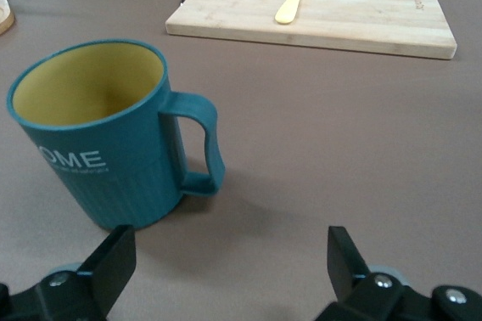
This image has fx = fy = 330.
The segment joining the bamboo cutting board seen at (382, 11) and the dark teal cup seen at (98, 106) has a length of 13.5 in.
Comparing the bamboo cutting board seen at (382, 11) and the dark teal cup, the smaller distance from the camera belongs to the dark teal cup.
The width of the dark teal cup is 3.1 in.
